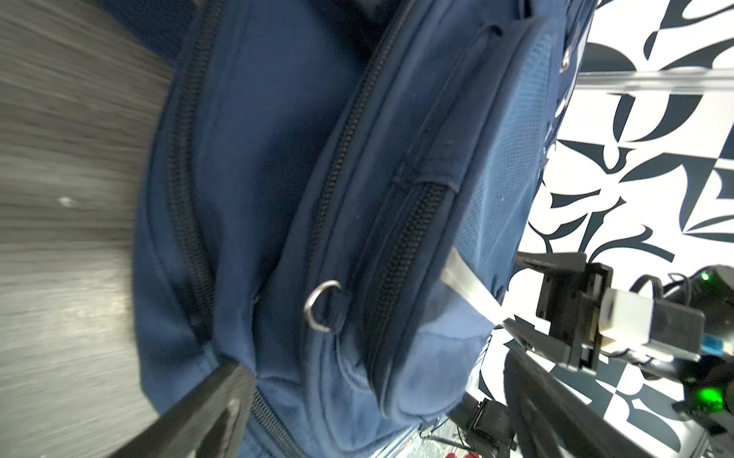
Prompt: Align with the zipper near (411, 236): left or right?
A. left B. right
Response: B

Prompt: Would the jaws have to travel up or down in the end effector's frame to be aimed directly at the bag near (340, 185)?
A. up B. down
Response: A

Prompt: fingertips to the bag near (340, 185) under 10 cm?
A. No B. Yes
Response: B

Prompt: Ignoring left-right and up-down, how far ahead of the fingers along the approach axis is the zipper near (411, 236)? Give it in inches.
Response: 0.4 in

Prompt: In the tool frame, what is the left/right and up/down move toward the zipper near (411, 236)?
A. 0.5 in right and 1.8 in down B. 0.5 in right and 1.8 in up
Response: B

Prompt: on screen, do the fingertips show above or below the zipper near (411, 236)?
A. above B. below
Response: B

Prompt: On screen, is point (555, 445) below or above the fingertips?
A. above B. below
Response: B

